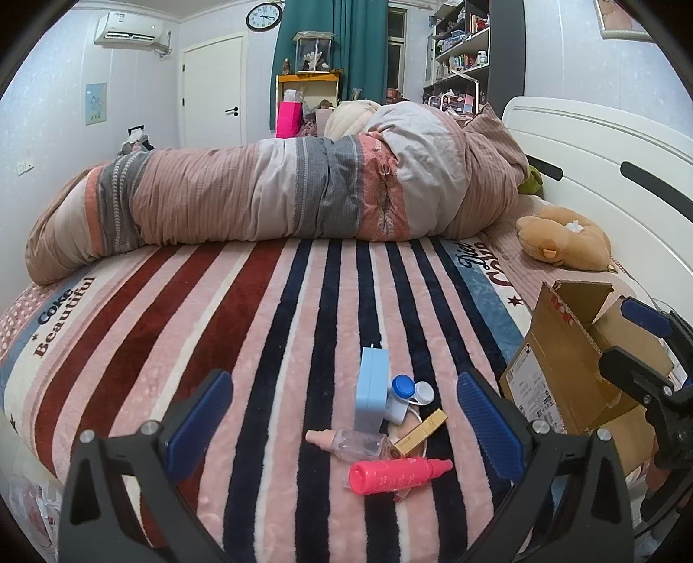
(1) What is the distance between the camera and the pink plastic bottle at (396, 475)?
Solution: 18.7 cm
(2) Tell me the distance from the viewpoint to the striped blanket at (217, 312).
Solution: 41.2 cm
(3) How far from the pink plastic bottle at (396, 475) is the striped blanket at (217, 312)?
Solution: 36.7 cm
(4) What's the z-distance of point (311, 111) from the camera?
Solution: 217.6 cm
(5) Camera distance of point (241, 330)?
Solution: 38.4 cm
(6) Camera-to-point (217, 436) range?
Solution: 24.3 cm
(7) Quick one: point (162, 267) nearer the lens than point (421, 430)? Answer yes or no.
Solution: No
(8) what depth is point (439, 92) at
Solution: 179.7 cm
